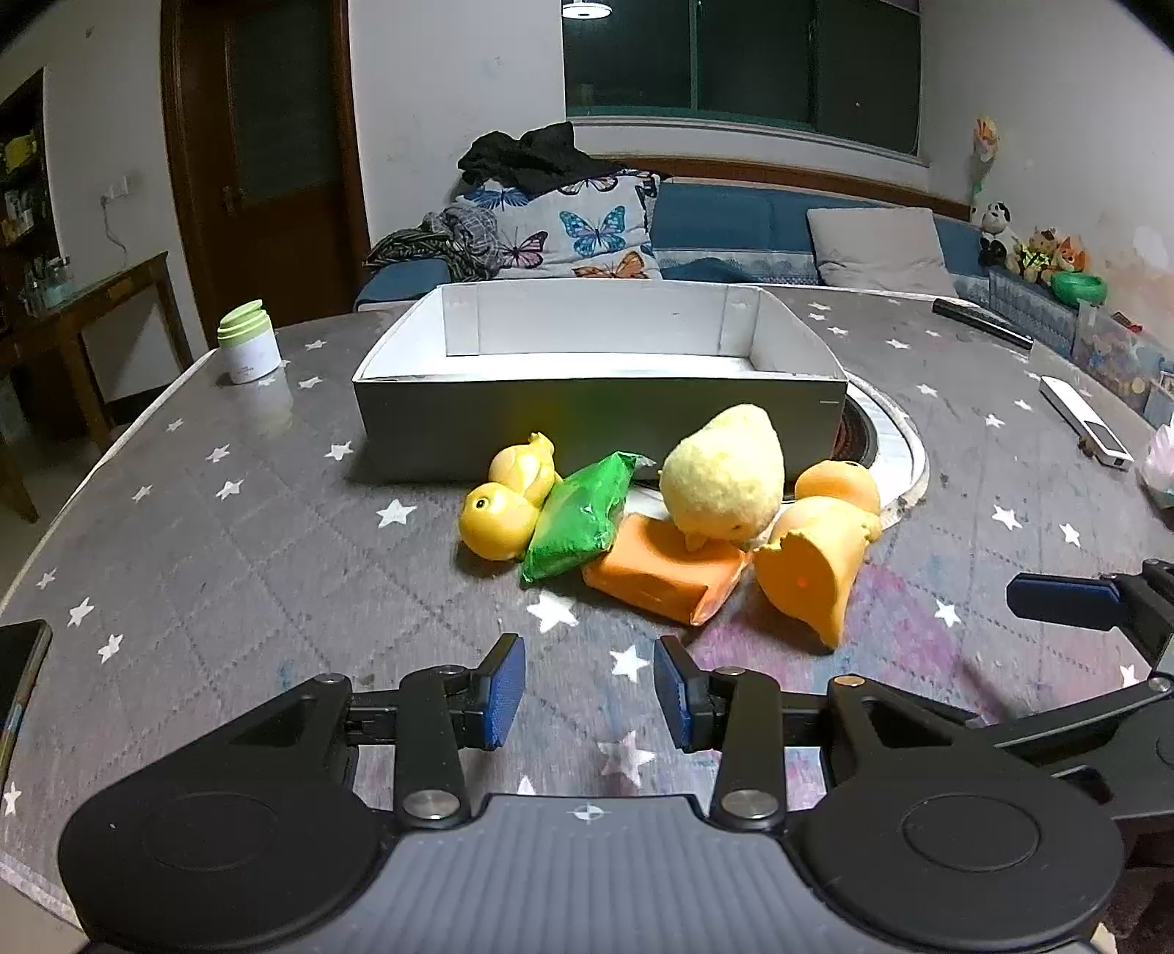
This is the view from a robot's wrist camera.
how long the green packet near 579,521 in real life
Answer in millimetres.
62mm.
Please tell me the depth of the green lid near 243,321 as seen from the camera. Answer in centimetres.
46.1cm.
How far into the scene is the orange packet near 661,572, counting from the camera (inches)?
9.1in.
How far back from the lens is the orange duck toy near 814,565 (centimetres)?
20.5cm.
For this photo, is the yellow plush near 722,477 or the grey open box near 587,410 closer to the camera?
The yellow plush.
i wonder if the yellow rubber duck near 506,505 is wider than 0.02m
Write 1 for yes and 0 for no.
1
